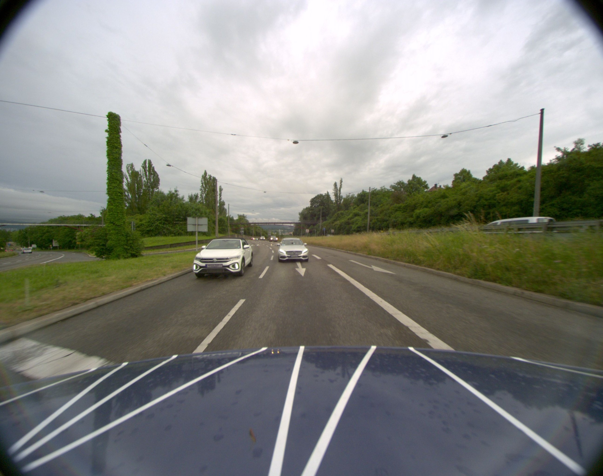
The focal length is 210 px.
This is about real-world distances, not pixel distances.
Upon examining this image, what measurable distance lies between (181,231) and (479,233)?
139 feet

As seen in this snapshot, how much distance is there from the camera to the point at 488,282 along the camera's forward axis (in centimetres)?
617

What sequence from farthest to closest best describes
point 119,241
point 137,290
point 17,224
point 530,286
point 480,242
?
point 17,224 → point 119,241 → point 480,242 → point 137,290 → point 530,286

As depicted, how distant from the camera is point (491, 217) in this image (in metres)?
24.1

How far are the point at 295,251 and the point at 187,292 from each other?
660 cm

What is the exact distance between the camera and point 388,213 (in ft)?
149

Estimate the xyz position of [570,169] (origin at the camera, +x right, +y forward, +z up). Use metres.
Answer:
(23.07, 18.24, 6.13)

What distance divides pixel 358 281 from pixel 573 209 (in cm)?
2310

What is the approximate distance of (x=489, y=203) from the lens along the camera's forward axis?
2478 cm

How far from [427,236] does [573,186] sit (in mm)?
19498

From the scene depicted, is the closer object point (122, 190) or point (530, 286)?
point (530, 286)

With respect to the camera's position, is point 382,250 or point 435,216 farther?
point 435,216

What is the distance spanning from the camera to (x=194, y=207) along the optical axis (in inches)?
1661

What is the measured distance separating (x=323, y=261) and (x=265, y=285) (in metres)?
7.26

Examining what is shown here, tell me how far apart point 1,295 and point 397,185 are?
76.9 metres

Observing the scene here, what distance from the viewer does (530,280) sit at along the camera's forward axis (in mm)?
5128

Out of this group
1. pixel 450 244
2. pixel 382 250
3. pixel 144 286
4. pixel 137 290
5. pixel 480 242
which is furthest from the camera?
pixel 382 250

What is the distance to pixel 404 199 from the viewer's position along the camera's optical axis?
48.3 meters

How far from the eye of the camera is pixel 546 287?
4.76 m

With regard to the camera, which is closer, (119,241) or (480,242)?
(480,242)

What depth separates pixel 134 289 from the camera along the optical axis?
260 inches

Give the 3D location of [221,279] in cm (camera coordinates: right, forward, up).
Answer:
(-322, 837, -154)

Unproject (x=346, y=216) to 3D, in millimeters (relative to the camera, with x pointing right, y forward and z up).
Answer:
(14648, 70731, 7920)
